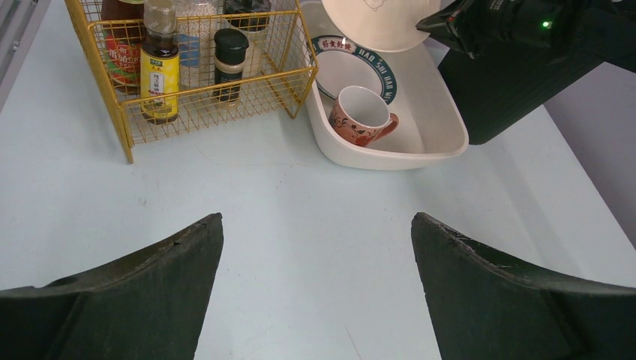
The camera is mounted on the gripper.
Q: How far back from the lens is the surface at (519, 282)?
Options: 0.042 meters | 0.071 meters
A: 0.071 meters
Q: Distance between the surface at (256, 34) and the surface at (75, 250) please
Options: 0.346 meters | 0.171 meters | 0.085 meters | 0.701 meters
A: 0.346 meters
Q: Quick one: depth of the surface at (89, 280)?
Options: 0.117 meters | 0.076 meters | 0.182 meters | 0.049 meters
A: 0.076 meters
Q: Tell me the distance from the viewpoint to the surface at (504, 161).
Options: 0.393 meters | 0.679 meters
A: 0.679 meters
